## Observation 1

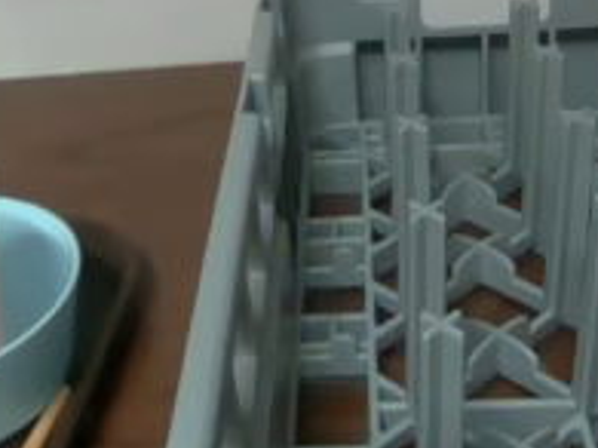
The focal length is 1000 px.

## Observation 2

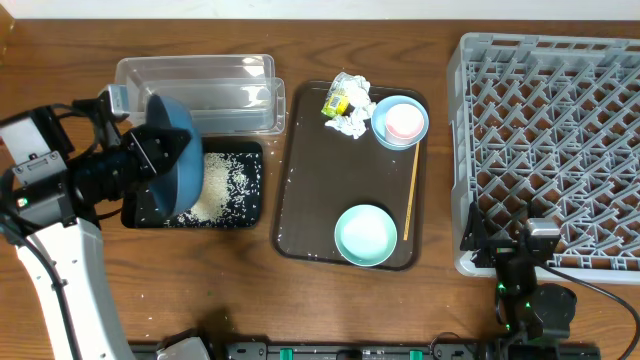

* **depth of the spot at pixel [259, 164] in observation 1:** 305 millimeters
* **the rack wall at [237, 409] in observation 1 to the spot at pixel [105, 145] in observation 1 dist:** 326 millimeters
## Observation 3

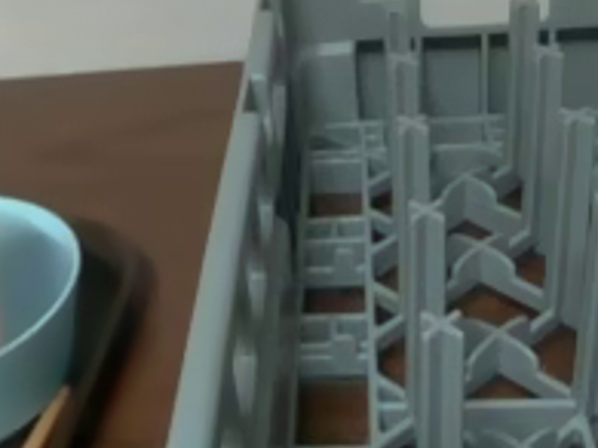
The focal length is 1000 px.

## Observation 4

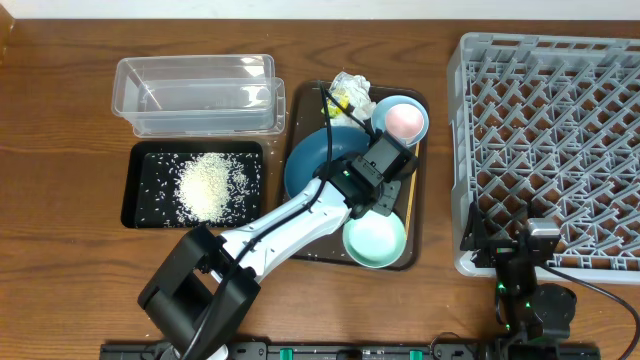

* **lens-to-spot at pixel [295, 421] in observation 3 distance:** 330 millimeters
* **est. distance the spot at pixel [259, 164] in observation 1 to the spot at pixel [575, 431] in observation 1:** 127 millimeters
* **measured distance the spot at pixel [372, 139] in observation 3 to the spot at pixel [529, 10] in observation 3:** 96 millimeters
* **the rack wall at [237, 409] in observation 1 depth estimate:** 233 millimeters
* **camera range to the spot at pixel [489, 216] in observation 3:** 422 millimeters
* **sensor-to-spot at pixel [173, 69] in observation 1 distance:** 611 millimeters
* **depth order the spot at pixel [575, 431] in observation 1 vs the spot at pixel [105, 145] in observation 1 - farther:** the spot at pixel [105, 145] in observation 1
